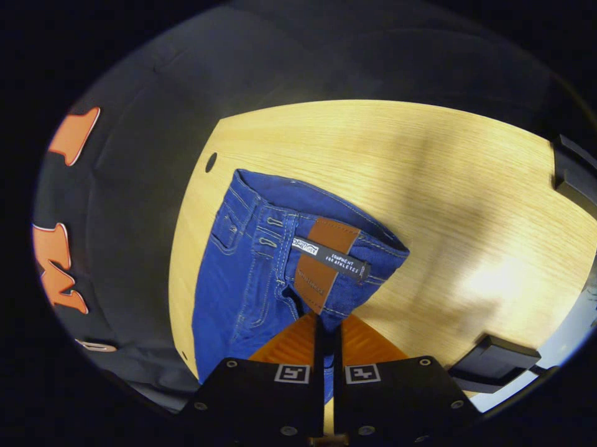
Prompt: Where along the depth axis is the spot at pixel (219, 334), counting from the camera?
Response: Approximately 27.2 centimeters.

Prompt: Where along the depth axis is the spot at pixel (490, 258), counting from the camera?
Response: Approximately 8.4 centimeters.

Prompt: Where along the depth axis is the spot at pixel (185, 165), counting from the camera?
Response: Approximately 50.8 centimeters.

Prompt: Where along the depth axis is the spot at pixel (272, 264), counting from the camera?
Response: Approximately 18.5 centimeters.

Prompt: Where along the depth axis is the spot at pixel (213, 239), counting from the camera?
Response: Approximately 31.7 centimeters.

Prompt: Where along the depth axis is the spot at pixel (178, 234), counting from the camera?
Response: Approximately 53.5 centimeters.

